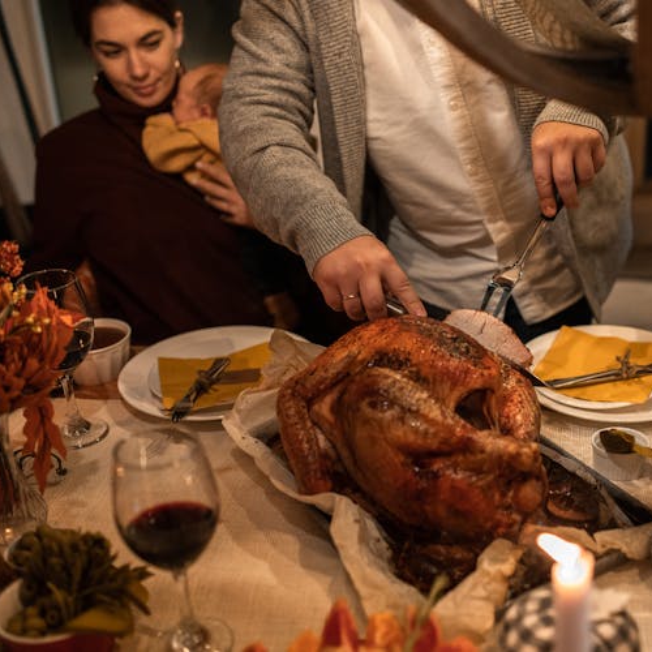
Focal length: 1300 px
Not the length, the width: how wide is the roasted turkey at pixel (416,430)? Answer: The width of the roasted turkey at pixel (416,430) is 24.6 centimetres.
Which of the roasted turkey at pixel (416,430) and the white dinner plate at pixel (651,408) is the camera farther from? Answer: In terms of distance to the camera, between the roasted turkey at pixel (416,430) and the white dinner plate at pixel (651,408) the larger belongs to the white dinner plate.
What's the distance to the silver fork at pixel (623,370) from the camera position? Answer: In this image, the depth of the silver fork at pixel (623,370) is roughly 191.2 centimetres.
